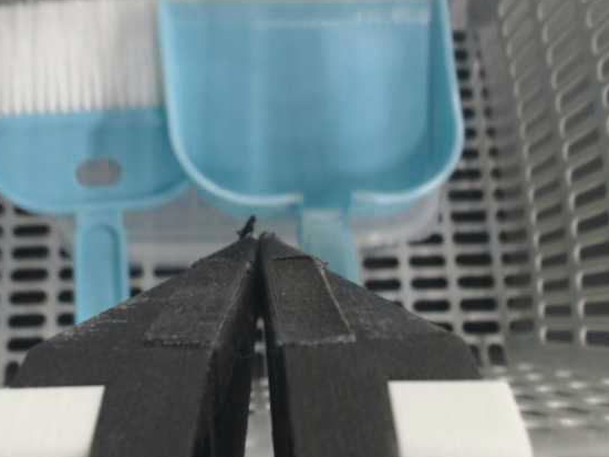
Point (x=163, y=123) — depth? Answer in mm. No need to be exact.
Point (x=163, y=123) sits about 368 mm away.
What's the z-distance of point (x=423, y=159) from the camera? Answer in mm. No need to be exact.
Point (x=423, y=159) sits about 363 mm away.
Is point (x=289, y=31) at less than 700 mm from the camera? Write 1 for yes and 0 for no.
1
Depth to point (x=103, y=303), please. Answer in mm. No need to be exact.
I'd estimate 343 mm.
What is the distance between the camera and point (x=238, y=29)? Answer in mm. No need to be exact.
382 mm.
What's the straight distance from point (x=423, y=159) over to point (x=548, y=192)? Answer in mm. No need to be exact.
~92 mm
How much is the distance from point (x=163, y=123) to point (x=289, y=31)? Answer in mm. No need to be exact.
~86 mm
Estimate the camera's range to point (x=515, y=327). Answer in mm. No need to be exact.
The depth is 428 mm.
